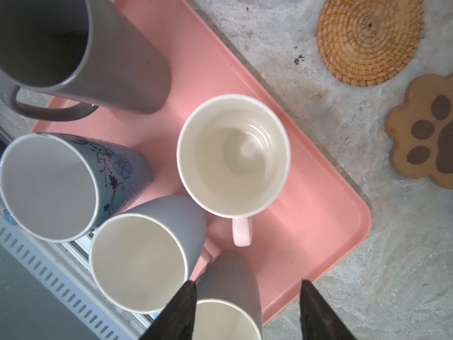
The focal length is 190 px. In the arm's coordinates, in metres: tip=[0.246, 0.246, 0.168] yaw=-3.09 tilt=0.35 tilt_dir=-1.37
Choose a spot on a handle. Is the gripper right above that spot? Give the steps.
Handle: pixel (242, 223)
Spot straight below the gripper: (250, 233)
Error right in the image ~ -0.007 m
Error up in the image ~ 0.008 m
Image right, in the arm's axes = (cos(yaw), sin(yaw)) = (cos(-3.09), sin(-3.09)) = (-0.999, -0.052)
Image up, in the arm's axes = (-sin(yaw), cos(yaw)) = (0.052, -0.999)
Move = error right * image right + error up * image up = -0.007 * (-0.999, -0.052) + 0.008 * (0.052, -0.999) = (0.007, -0.008) m
Target = tip + move = (0.246, 0.246) + (0.007, -0.008) = (0.253, 0.238) m
Distance to move = sqrt(0.007**2 + (-0.008)**2) = 0.011 m
Lined up (within 0.02 m)? 0.011 < 0.02, so yes
